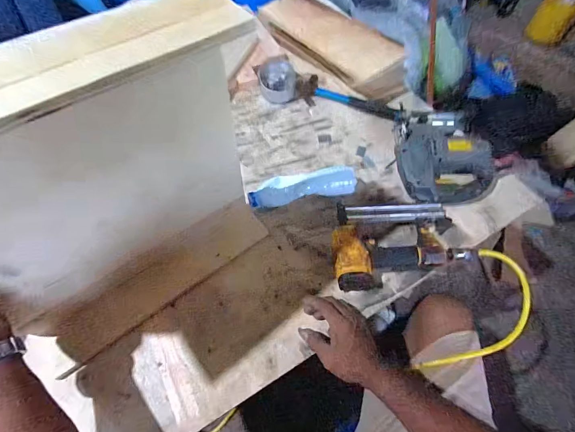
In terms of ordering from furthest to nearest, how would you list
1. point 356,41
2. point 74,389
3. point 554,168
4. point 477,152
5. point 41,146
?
point 554,168, point 356,41, point 477,152, point 74,389, point 41,146

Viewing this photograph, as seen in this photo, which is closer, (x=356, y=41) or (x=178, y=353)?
(x=178, y=353)

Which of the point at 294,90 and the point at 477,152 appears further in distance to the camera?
the point at 294,90

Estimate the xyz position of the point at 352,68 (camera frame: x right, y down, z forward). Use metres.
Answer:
(0.163, -0.375, 0.780)

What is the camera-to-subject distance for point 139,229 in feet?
1.63

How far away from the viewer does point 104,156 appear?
42.0 centimetres

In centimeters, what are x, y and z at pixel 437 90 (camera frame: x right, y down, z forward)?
(74.8, -62.5, 153.8)

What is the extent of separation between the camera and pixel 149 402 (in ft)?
1.52

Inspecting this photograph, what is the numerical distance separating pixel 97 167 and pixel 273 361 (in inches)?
15.29

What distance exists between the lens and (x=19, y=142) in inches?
12.66

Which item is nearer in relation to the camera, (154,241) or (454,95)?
(154,241)

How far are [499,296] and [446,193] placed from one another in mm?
220

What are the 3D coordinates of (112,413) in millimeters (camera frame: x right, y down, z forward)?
(-258, 291, 456)

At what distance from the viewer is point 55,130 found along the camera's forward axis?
0.35 meters

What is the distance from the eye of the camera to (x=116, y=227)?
0.47 meters

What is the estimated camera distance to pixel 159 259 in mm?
536

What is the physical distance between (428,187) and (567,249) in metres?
1.24

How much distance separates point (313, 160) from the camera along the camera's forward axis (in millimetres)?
723

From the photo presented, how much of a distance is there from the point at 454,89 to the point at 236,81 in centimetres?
124.5

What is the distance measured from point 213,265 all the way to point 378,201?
1.182ft

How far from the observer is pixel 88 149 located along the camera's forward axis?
39.7 cm

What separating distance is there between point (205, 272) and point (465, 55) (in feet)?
5.36

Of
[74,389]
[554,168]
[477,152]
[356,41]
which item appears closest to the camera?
[74,389]
